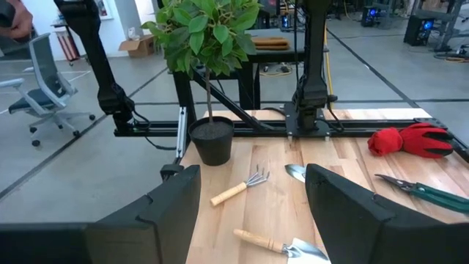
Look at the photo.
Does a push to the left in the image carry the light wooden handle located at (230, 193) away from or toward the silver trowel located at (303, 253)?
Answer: Away from.
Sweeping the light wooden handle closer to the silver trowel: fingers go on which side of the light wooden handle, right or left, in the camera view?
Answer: Left.
